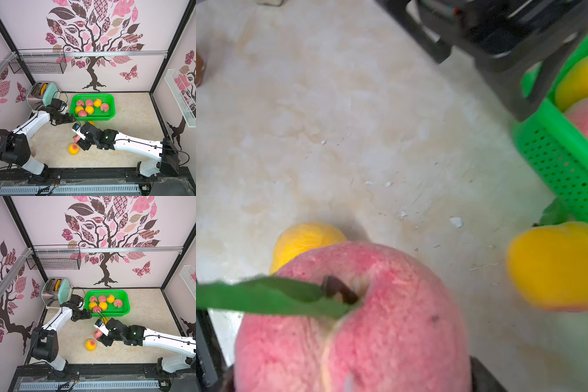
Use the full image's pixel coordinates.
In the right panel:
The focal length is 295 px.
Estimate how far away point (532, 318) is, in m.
0.28
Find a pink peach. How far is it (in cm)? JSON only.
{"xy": [351, 366], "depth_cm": 7.0}
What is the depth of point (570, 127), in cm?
23.1
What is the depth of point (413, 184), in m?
0.33
